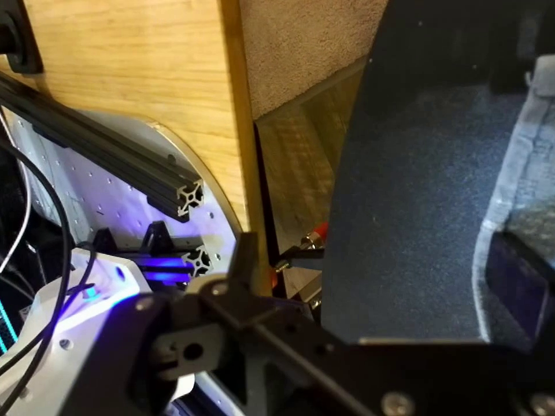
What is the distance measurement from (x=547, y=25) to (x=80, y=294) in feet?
1.412

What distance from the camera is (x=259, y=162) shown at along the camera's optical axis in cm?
35.2

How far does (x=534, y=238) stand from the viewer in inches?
6.54

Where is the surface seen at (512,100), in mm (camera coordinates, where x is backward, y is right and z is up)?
(-154, 88, 40)

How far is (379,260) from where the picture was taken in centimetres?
22.8

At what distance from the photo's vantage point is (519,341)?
0.190 metres

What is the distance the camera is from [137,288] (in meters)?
0.408

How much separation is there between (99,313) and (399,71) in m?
0.334

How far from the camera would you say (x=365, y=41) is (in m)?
0.976

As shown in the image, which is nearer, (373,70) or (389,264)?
(373,70)

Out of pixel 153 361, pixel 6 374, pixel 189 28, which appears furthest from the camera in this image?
pixel 6 374

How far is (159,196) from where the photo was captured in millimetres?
341

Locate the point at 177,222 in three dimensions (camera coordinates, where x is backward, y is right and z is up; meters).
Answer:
(-0.388, -0.090, -0.013)

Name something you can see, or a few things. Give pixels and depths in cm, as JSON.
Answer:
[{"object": "wooden board", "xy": [138, 75], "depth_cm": 35.3}]

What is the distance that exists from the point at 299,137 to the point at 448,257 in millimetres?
1035

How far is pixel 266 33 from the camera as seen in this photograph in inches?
45.54

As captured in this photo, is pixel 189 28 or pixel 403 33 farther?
pixel 189 28

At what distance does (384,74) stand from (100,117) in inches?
12.31
